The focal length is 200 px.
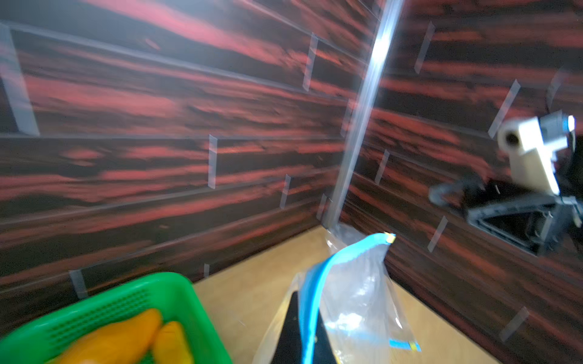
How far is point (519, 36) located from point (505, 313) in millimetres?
602

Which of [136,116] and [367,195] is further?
[367,195]

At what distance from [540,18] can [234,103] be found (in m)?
0.640

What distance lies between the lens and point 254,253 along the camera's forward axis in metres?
0.652

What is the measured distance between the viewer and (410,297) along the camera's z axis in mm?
628

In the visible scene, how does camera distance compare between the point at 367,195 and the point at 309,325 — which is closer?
the point at 309,325

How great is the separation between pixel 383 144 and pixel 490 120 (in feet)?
0.833

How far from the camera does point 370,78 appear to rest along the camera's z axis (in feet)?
2.160

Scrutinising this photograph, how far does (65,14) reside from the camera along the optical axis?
0.759 ft

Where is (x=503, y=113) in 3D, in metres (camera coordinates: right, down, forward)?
(0.468, -0.152, 0.466)

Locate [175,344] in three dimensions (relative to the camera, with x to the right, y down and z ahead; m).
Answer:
(-0.218, 0.267, 0.361)

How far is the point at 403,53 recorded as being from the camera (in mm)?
598

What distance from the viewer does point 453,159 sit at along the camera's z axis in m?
0.539

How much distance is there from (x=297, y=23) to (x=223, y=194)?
38.5 cm

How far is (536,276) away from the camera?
0.455 meters

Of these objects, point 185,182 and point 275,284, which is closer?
point 185,182

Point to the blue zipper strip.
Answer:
[318,284]

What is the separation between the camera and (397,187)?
0.650 m
